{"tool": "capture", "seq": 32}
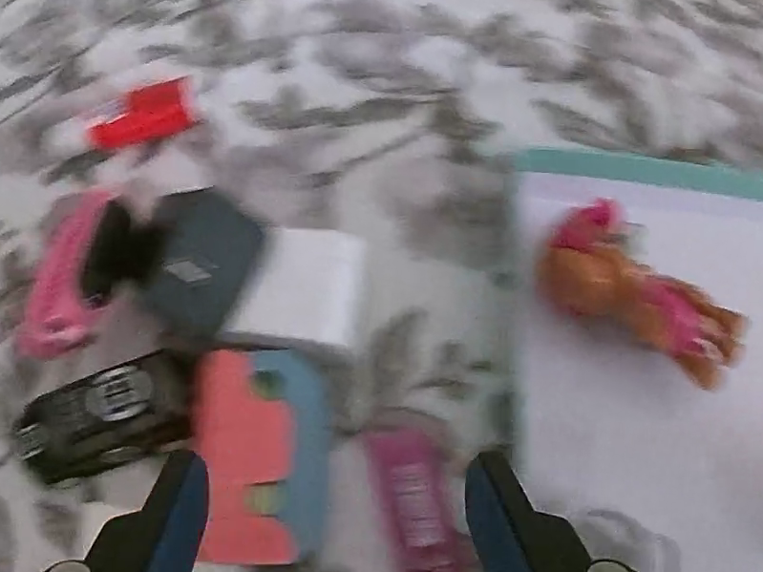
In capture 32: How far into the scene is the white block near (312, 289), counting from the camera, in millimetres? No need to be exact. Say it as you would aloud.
one hundred ninety-one millimetres
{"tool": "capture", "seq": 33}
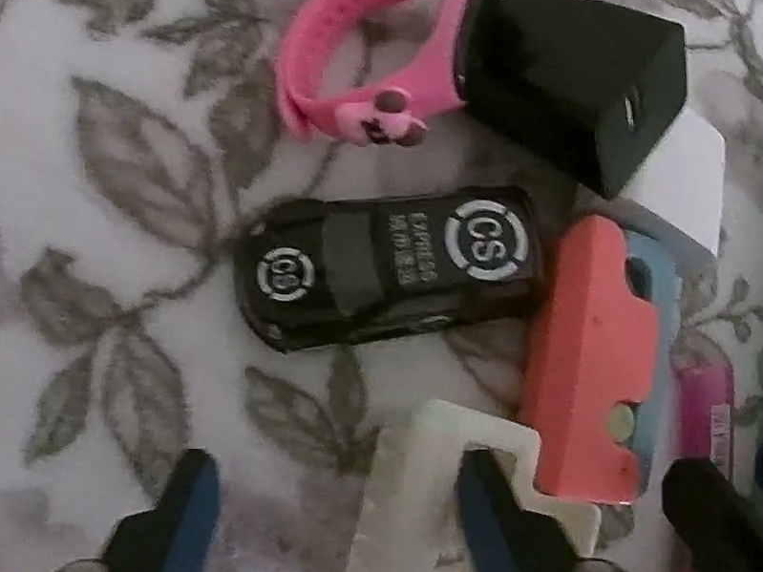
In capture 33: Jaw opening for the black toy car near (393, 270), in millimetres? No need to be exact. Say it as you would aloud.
thirty millimetres
